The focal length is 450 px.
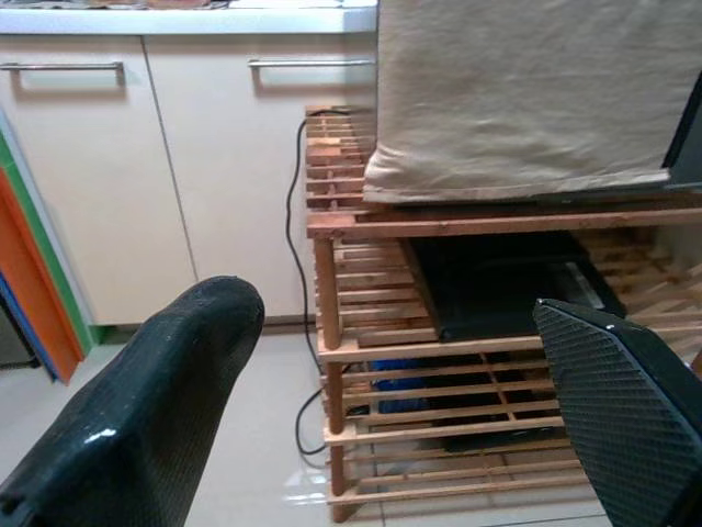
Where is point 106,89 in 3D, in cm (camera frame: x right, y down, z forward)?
(-45.4, -32.0, 81.5)

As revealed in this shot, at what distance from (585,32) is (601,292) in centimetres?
34.5

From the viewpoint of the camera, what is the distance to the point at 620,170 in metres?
0.451

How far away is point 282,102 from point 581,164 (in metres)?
0.587

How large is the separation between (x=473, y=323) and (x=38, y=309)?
0.946 metres

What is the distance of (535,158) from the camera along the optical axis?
0.435 m

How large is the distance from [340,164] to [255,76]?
0.340 m

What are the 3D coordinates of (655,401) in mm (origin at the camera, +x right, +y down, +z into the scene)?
(43, 20, 63)

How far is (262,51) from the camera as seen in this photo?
2.633 ft

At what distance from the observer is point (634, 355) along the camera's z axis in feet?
0.225

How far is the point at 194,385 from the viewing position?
0.071m

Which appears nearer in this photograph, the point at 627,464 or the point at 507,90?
the point at 627,464

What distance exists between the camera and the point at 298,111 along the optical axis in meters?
0.864

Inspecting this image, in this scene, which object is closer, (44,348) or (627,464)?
(627,464)

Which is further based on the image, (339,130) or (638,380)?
(339,130)

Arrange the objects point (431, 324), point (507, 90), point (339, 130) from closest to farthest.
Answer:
1. point (507, 90)
2. point (431, 324)
3. point (339, 130)

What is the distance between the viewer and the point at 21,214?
0.903 meters

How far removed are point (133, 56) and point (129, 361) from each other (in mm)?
895

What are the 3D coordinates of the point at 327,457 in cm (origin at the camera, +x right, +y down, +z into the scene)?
(-5.2, 39.5, 90.5)

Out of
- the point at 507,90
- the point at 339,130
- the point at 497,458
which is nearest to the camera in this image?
the point at 507,90

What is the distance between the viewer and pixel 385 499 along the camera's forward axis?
0.792m

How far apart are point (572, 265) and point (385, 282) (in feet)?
0.891

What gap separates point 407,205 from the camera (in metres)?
0.480
